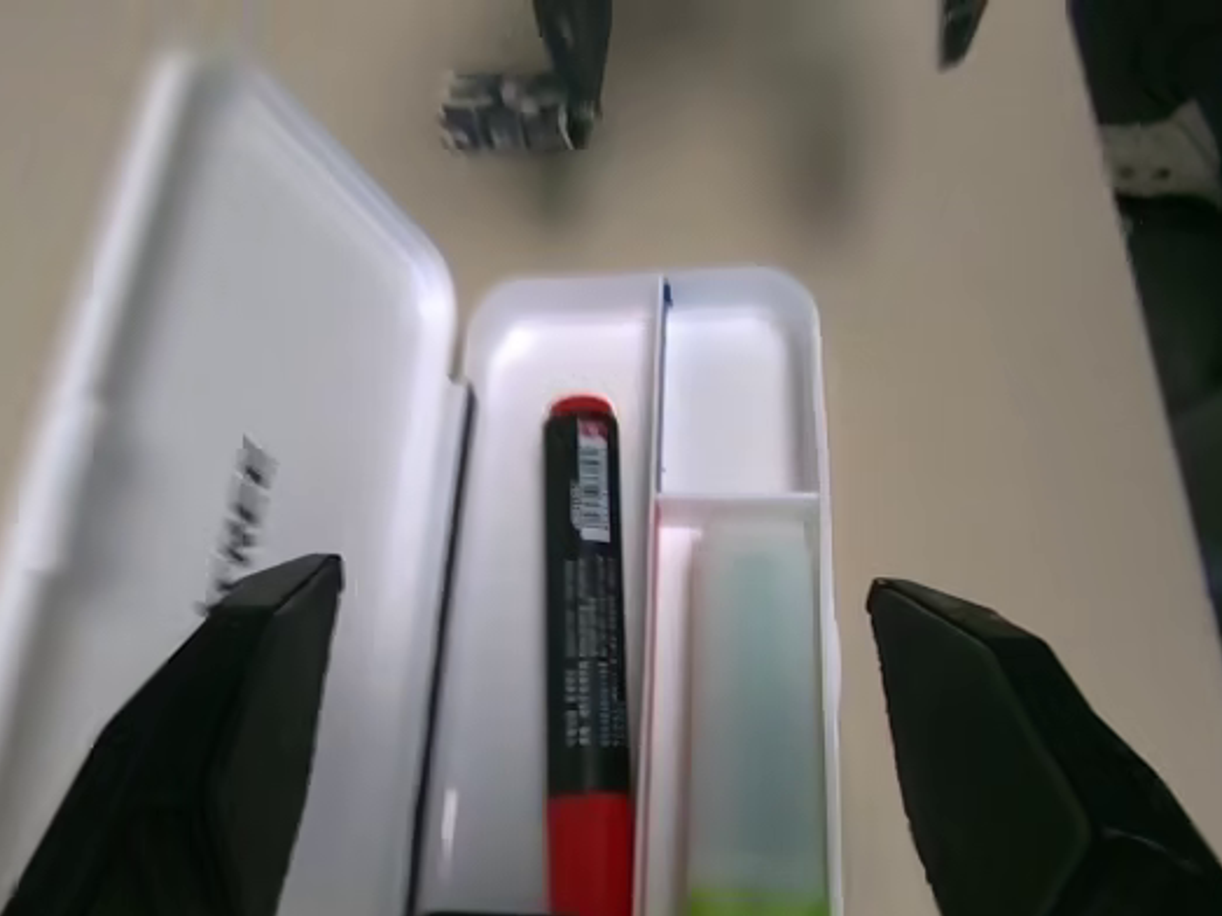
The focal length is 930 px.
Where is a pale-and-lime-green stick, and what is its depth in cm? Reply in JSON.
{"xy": [755, 732], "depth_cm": 19.2}
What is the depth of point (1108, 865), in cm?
7.4
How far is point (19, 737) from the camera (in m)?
0.134
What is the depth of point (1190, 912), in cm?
6.9
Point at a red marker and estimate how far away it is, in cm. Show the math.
Position in the image: (587, 676)
Endpoints: (548, 678), (625, 677)
Size in pixels = √((625 - 548)² + (678 - 677)²) = 77 px
True size ≈ 1.6 cm
Distance = focal length · true size / size in pixels = 930 · 1.6 / 77 = 19.3 cm
